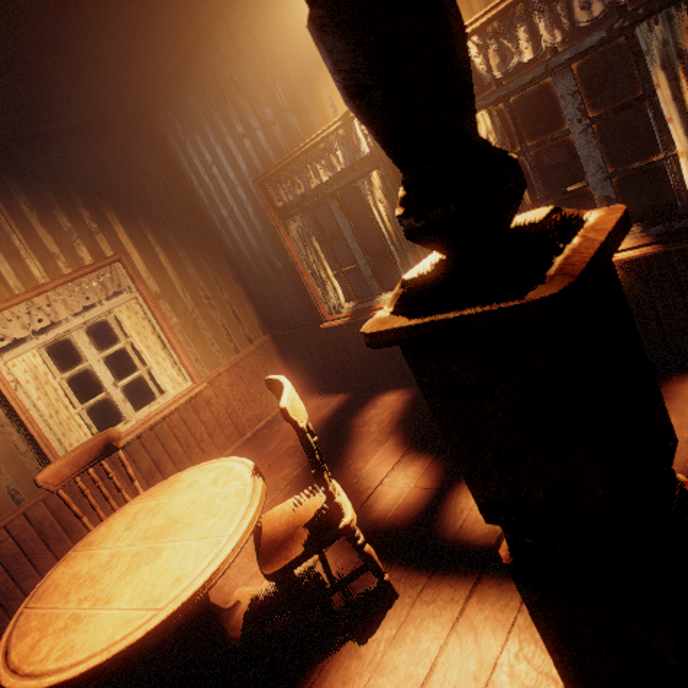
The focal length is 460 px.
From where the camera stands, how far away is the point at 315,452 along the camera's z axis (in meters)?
2.20

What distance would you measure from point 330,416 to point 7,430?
2904 mm

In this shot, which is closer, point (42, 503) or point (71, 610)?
point (71, 610)

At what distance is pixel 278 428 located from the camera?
521cm

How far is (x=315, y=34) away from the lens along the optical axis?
0.70 metres

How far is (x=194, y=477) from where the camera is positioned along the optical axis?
9.41ft

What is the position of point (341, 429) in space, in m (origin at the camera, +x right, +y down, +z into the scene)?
(-0.05, 0.80, 4.46)

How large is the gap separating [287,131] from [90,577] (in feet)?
11.7

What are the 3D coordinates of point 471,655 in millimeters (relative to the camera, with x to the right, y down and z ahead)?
(516, 1279, 2013)

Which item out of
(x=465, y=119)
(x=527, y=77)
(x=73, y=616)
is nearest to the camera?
(x=465, y=119)

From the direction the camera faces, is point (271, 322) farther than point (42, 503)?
Yes

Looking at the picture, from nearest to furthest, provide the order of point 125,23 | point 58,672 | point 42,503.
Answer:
point 58,672
point 125,23
point 42,503

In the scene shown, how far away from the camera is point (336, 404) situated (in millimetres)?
5049

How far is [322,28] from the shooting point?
2.20 feet

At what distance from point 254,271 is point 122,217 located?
1503mm

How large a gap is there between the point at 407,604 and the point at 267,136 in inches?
150

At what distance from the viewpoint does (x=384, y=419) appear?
4.24m

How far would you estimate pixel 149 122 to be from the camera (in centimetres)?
499

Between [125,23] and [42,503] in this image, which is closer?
[125,23]

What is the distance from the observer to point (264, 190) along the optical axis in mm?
4457

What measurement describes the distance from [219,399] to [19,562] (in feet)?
7.31

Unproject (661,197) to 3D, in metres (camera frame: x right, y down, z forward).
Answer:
(6.49, -3.05, 9.79)

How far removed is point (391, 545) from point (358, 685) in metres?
0.78
